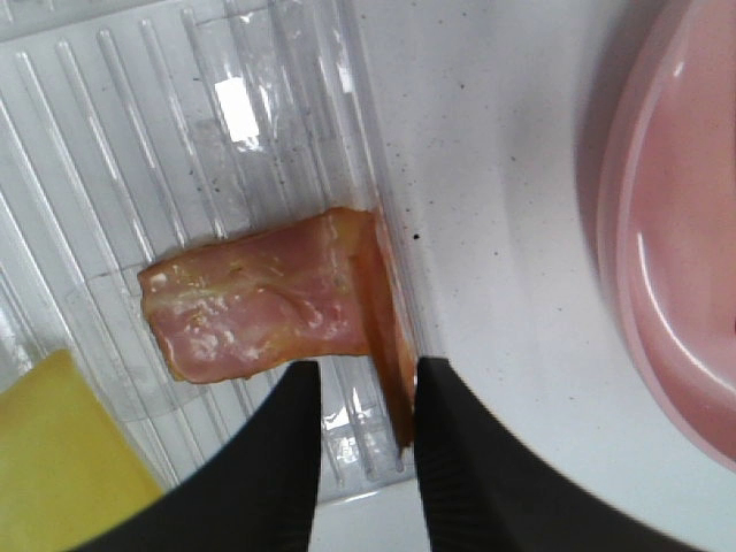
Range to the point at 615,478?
Roughly 21.8 centimetres.
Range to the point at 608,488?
Roughly 21.9 centimetres.
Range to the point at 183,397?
Roughly 18.7 centimetres.
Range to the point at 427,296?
Roughly 18.3 centimetres.
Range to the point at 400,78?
Roughly 15.8 centimetres.
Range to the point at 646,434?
Roughly 21.2 centimetres.
